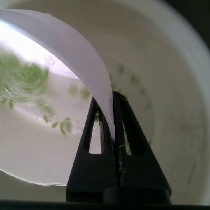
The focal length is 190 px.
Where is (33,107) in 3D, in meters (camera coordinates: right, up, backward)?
(-0.062, -0.002, -0.159)

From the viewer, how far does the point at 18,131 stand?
0.153 metres

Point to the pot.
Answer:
[195, 96]

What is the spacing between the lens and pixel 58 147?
0.156 meters

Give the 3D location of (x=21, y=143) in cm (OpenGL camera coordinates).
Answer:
(-7.0, -3.2, -15.1)

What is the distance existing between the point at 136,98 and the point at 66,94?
0.115 metres

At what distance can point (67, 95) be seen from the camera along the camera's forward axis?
156 millimetres

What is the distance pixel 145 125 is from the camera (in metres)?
0.246

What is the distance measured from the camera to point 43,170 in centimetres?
14.4

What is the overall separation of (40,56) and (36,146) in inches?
2.90

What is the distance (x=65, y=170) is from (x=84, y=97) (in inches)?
2.36

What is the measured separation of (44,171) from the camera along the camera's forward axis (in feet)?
0.471

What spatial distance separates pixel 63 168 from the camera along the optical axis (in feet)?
0.476

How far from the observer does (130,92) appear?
24.5cm

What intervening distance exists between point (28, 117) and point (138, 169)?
0.385 feet
